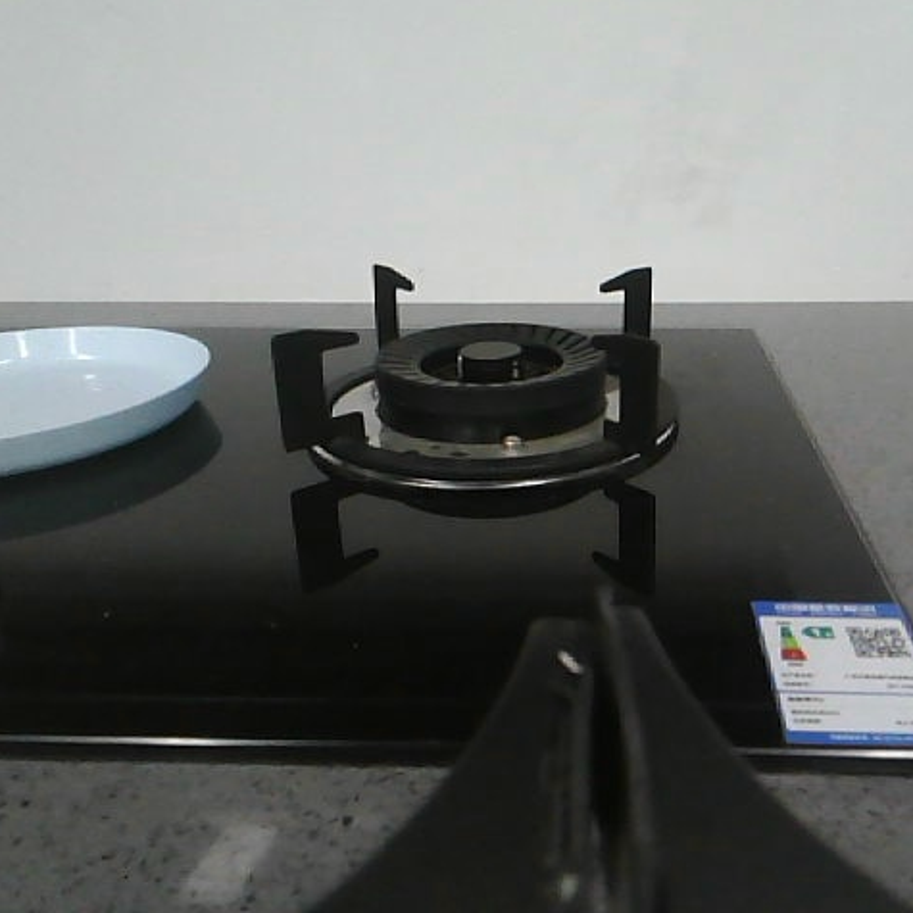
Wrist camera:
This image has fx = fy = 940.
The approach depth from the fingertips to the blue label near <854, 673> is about 12.5 cm.
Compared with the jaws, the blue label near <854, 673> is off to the right.
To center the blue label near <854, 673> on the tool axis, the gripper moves 7.4 cm to the right and 8.5 cm down.
